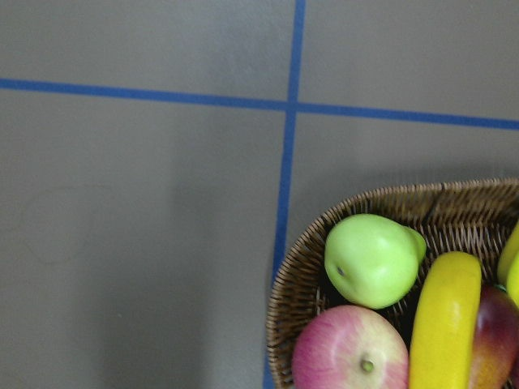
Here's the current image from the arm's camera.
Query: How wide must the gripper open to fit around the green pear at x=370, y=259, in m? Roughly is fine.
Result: Approximately 0.07 meters
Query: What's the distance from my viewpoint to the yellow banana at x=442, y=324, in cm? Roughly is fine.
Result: Approximately 26 centimeters
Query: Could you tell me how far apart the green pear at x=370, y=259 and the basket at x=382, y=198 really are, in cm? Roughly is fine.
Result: Approximately 6 centimeters
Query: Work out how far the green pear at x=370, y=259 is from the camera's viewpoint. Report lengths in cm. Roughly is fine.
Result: Approximately 27 centimeters
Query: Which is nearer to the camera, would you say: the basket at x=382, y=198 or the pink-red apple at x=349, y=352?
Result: The pink-red apple
